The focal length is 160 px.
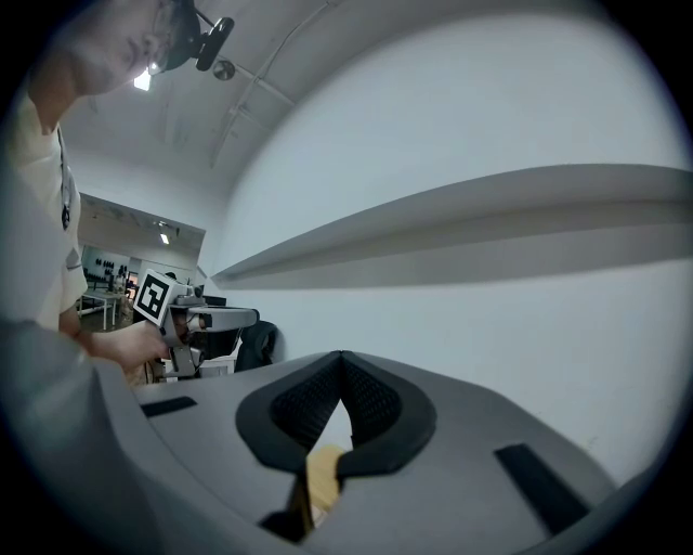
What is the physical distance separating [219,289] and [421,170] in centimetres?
274.2

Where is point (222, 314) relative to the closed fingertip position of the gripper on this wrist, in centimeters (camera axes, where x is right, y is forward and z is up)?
(-17.4, 9.9, -0.7)

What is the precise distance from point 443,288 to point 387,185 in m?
0.279

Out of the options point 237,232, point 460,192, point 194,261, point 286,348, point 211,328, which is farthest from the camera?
point 194,261

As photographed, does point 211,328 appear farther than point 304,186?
No

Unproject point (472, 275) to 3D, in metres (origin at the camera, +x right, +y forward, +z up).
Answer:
(0.302, 0.331, -0.004)

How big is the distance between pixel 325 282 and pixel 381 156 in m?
0.466

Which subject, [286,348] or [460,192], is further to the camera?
[286,348]

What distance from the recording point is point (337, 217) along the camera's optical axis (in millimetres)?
407

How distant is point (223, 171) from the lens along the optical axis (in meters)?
2.189

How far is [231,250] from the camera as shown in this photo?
119.9cm

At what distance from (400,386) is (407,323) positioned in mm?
383

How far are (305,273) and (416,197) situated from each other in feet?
1.851

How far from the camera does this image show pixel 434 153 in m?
0.266

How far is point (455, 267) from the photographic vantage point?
0.360m

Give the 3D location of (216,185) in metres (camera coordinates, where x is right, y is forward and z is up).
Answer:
(-2.230, 2.186, 1.525)

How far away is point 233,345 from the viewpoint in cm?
25.4

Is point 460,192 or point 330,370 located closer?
point 330,370

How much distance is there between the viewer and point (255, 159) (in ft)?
5.157

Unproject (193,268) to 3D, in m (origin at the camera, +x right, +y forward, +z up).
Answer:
(-3.237, 2.747, 0.126)

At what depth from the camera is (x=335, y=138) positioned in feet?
1.706

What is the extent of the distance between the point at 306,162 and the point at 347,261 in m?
0.468

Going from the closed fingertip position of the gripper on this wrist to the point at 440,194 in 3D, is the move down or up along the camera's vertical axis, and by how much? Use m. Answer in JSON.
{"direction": "up", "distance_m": 0.208}

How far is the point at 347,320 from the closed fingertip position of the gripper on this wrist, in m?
0.447

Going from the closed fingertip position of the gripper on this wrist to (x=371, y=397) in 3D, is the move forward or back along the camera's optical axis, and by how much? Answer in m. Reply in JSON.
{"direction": "back", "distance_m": 0.030}

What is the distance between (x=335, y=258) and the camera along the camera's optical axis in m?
0.628

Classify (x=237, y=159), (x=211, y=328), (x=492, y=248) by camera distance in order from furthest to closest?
(x=237, y=159), (x=492, y=248), (x=211, y=328)
